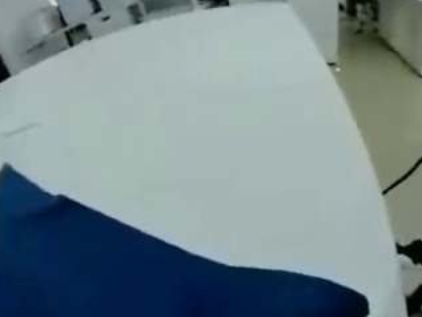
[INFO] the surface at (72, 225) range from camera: 20.9 cm.
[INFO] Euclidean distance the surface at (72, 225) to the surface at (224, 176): 13.1 cm.
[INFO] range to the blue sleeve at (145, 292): 15.3 cm.
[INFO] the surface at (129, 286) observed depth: 15.8 cm.
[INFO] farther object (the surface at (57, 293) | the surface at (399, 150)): The surface at (399, 150).
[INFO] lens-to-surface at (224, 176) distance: 21.5 cm.
